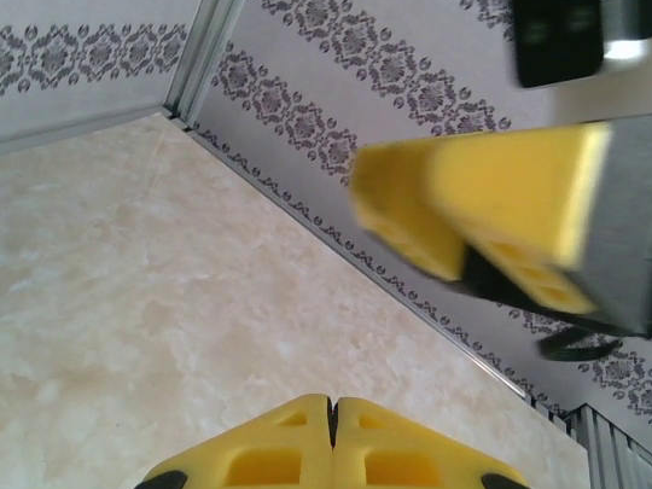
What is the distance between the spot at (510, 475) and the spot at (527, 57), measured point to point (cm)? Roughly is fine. 17 cm or so.
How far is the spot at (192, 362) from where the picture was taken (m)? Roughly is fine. 0.40 m.
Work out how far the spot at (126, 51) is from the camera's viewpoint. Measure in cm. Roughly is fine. Maybe 56 cm.
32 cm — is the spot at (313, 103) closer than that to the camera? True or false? false
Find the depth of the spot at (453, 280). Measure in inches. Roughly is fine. 7 in.
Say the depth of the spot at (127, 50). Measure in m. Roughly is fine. Roughly 0.56 m.
